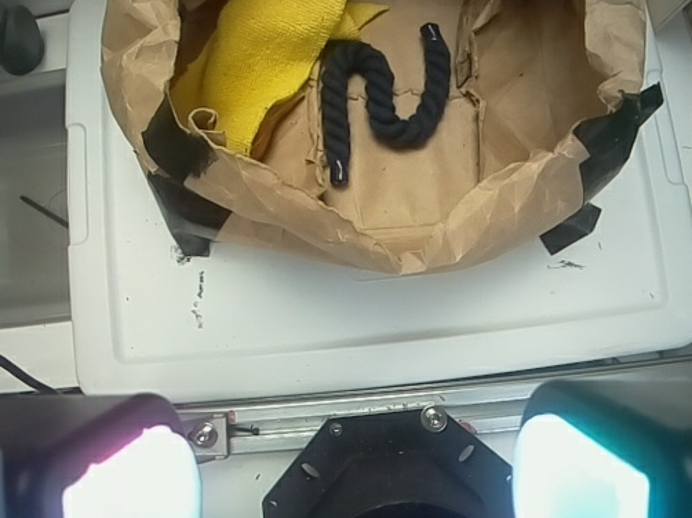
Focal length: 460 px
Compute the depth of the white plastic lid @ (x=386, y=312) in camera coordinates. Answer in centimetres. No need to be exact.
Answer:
Approx. 29 cm
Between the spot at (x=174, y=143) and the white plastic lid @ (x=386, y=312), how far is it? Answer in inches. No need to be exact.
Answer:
Approx. 7 in
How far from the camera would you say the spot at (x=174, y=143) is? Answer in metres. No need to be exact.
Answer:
Approx. 0.17 m
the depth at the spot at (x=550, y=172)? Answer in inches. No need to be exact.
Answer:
Approx. 7 in
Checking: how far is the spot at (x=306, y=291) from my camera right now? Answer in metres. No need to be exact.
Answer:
Approx. 0.29 m
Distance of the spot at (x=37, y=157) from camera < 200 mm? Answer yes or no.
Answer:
No
